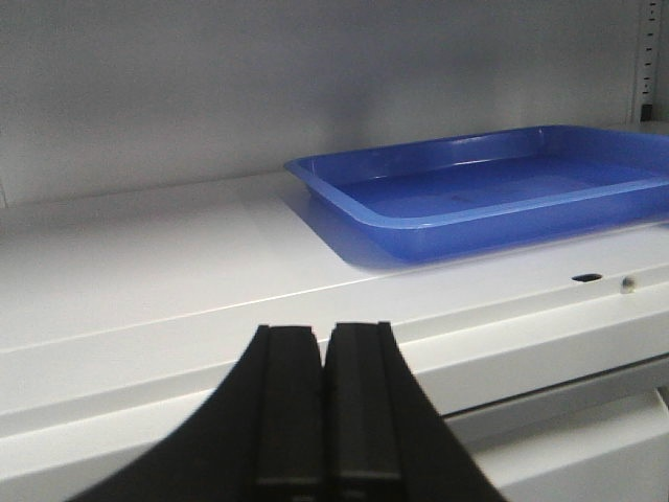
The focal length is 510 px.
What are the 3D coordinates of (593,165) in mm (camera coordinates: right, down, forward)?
(267, -62, 513)

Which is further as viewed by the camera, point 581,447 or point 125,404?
point 581,447

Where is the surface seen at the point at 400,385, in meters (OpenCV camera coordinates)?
(0.014, 0.028, 0.091)

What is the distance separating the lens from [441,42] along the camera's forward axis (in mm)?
656

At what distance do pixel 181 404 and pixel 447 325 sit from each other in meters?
0.12

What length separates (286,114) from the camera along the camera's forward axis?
0.62 metres

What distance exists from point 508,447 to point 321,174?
328 millimetres

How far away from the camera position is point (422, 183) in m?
0.50

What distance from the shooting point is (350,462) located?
0.239ft

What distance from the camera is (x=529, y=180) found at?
0.47 metres

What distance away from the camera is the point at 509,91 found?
27.70 inches

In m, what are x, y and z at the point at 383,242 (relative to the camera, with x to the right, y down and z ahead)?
(0.036, 0.008, 0.308)

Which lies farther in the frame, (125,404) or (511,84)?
(511,84)

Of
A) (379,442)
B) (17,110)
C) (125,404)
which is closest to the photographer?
(379,442)

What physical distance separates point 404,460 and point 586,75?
791mm

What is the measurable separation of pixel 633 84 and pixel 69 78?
2.463 feet

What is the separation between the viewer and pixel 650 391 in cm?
26.2

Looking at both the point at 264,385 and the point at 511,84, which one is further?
the point at 511,84

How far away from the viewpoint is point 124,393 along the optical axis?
0.697 feet

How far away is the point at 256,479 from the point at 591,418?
0.24 metres

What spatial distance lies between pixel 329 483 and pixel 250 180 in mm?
538

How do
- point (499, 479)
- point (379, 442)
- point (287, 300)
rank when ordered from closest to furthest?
point (379, 442) < point (499, 479) < point (287, 300)

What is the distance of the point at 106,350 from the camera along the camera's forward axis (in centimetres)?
24.8
